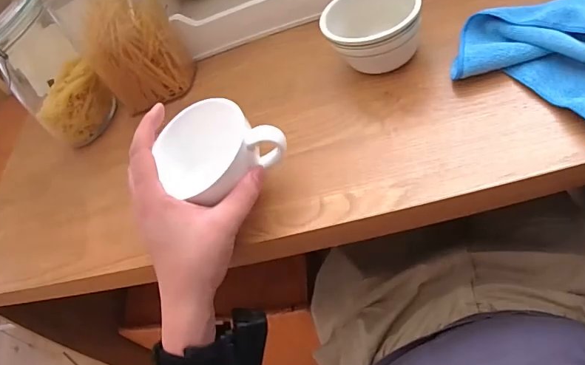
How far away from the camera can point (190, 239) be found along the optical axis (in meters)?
0.338

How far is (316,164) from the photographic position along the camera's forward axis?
41.7 cm

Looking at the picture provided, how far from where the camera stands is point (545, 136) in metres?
0.335

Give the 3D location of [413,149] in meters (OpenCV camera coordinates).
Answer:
(0.104, -0.028, 0.383)

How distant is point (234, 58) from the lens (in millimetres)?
569

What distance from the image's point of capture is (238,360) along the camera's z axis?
0.378 metres

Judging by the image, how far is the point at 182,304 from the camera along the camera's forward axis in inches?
13.21

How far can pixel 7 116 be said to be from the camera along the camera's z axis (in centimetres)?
89.2

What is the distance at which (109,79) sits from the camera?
0.547m

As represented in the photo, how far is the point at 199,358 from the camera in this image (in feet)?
1.126

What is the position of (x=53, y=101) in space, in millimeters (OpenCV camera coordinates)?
(-336, -103, 556)
